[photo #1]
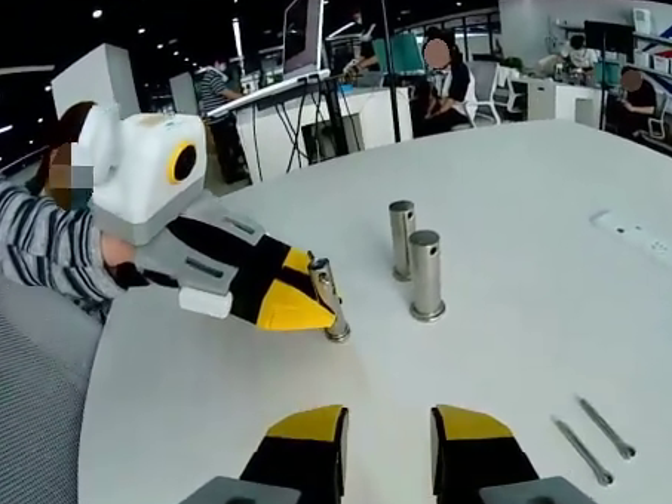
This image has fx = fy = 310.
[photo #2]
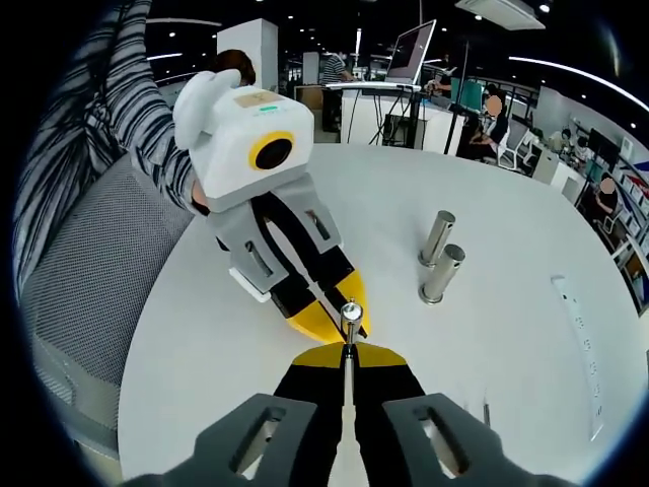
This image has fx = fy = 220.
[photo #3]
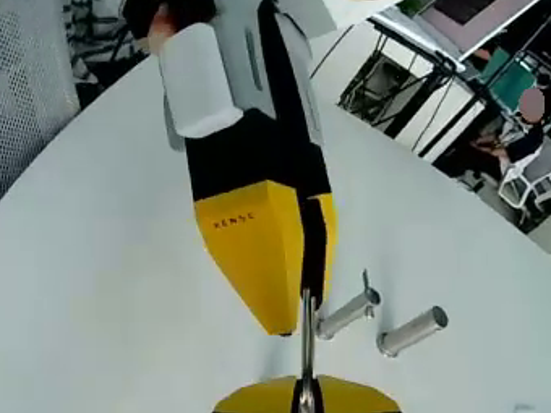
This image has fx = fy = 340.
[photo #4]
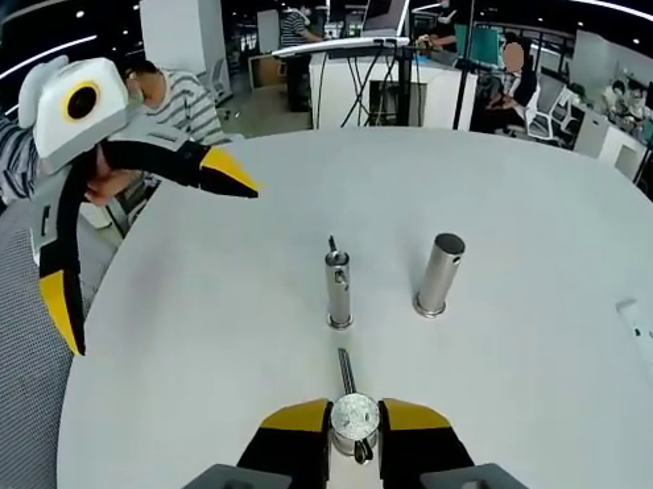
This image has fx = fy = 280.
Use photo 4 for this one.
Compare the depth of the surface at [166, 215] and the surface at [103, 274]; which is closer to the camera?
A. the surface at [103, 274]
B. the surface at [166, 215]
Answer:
A. the surface at [103, 274]
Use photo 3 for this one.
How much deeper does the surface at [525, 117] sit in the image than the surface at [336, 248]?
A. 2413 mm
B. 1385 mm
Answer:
B. 1385 mm
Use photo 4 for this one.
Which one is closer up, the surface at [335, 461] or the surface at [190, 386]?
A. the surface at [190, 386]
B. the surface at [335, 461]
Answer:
B. the surface at [335, 461]
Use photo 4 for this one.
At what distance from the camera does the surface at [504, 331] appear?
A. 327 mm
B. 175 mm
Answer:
B. 175 mm
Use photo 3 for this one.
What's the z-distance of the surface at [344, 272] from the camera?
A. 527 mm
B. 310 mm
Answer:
B. 310 mm
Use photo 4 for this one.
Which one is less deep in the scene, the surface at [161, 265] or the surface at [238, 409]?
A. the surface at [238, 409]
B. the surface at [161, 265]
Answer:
A. the surface at [238, 409]
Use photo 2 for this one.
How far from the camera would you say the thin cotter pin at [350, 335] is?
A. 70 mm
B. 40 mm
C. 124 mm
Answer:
C. 124 mm
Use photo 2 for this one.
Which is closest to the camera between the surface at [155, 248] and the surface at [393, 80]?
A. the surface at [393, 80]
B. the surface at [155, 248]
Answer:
B. the surface at [155, 248]
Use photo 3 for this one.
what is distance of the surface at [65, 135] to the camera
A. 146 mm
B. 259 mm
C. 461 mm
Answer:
B. 259 mm
